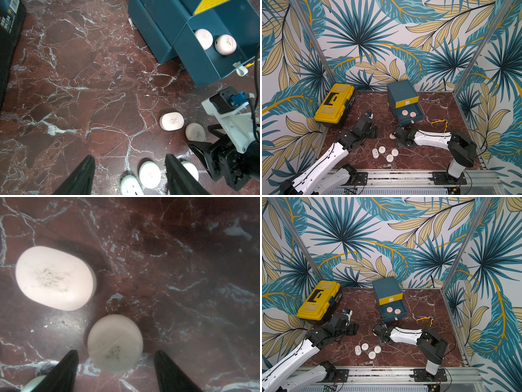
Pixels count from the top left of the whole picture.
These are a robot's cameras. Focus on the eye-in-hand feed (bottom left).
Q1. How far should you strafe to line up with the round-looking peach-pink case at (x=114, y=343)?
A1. 0.001 m left

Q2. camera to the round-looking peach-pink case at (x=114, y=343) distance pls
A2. 0.090 m

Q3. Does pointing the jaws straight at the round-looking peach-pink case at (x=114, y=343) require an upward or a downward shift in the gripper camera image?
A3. Up

